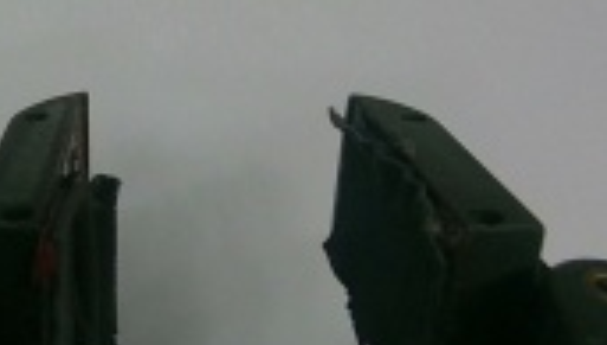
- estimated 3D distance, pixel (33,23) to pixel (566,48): 13 cm
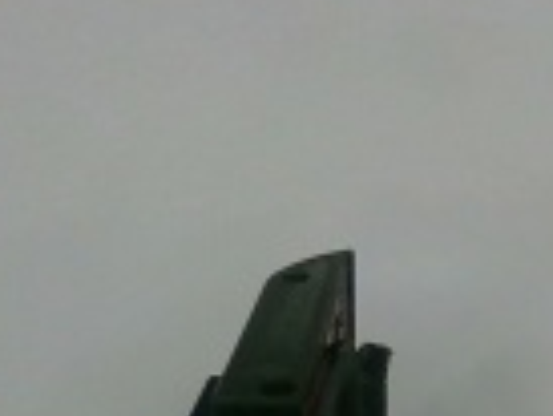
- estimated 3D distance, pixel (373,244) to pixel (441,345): 3 cm
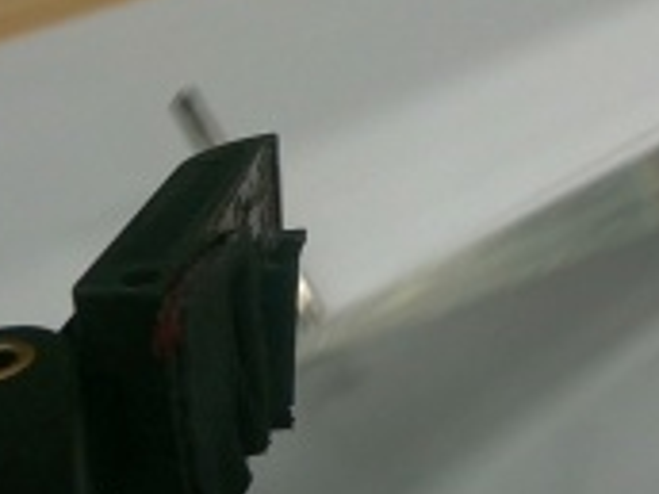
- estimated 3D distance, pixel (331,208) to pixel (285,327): 15 cm
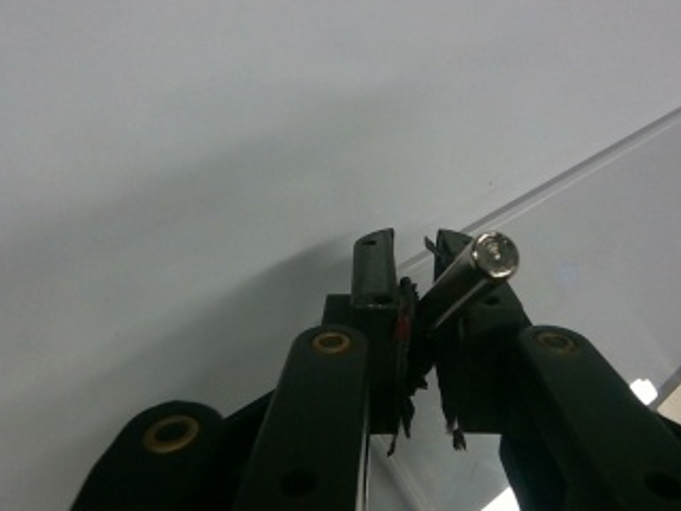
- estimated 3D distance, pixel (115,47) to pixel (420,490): 15 cm
